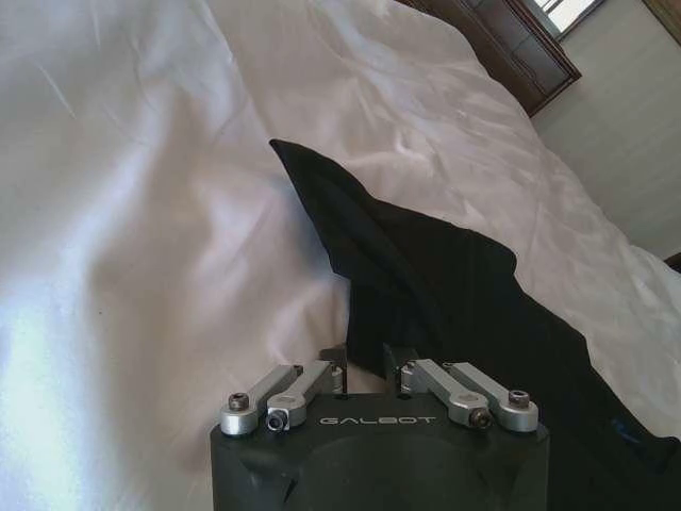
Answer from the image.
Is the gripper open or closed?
The gripper is partly open, with a gap between its fingers.
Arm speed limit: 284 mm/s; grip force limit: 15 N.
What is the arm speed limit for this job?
284 mm/s
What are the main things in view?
Gripper, dark cloth, white bedding, wooden furniture
What margin of depth does the surface at (626, 81) have over the surface at (559, 167)?
by 161.0 cm
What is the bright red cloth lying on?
The cloth is black, not red, and it lies on white bedding.
